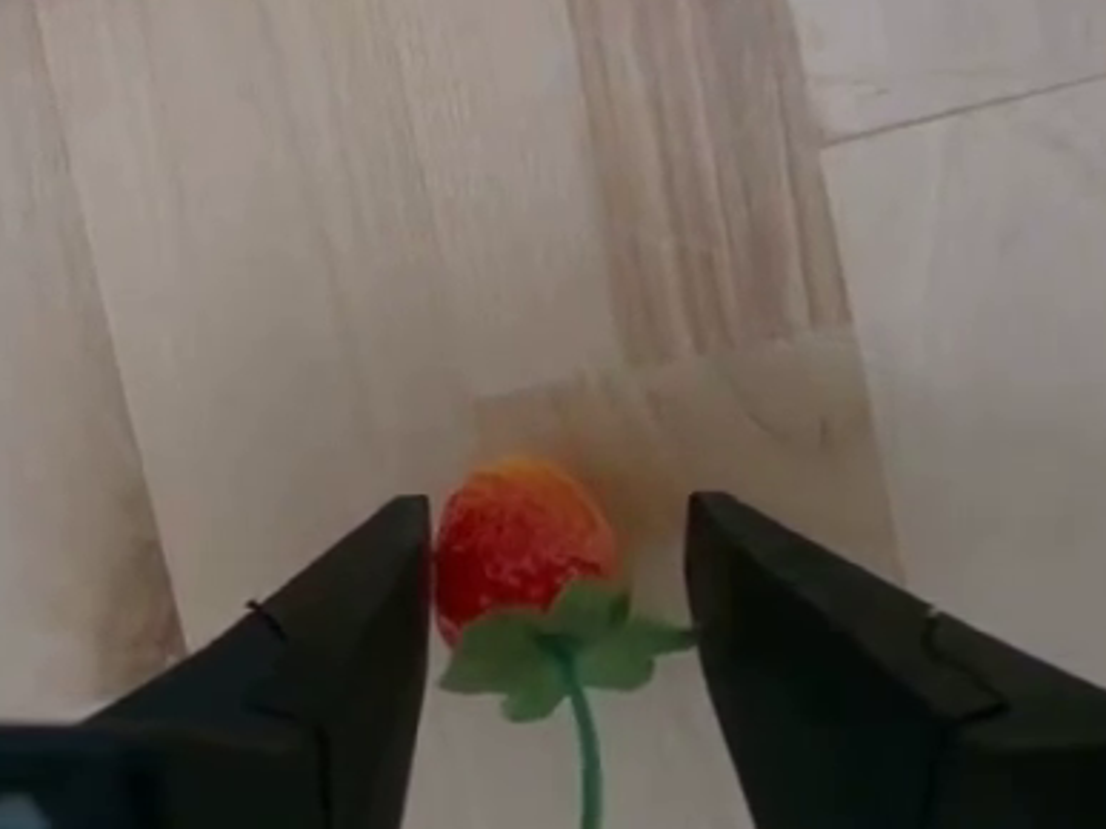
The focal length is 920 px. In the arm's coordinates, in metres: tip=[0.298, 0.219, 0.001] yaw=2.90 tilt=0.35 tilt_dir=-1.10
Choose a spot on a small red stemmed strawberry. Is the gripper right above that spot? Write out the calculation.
Small red stemmed strawberry: at (541, 627)
Going straight down, the gripper lands at: (555, 527)
Gap right in the picture ≈ -0.001 m
Gap up in the picture ≈ -0.009 m
Picture right, in the arm's axes = (cos(yaw), sin(yaw)) = (cos(2.90), sin(2.90)) = (-0.971, 0.239)
Picture up, in the arm's axes = (-sin(yaw), cos(yaw)) = (-0.239, -0.971)
Move = gap right × picture right + gap up × picture up = -0.001 × (-0.971, 0.239) + (-0.009) × (-0.239, -0.971) = (0.003, 0.008) m
Target = tip + move = (0.298, 0.219) + (0.003, 0.008) = (0.301, 0.227) m
Length of the move = √(0.003² + 0.008²) = 0.009 m
Lined up (within 0.02 m)? 0.009 < 0.02, so yes
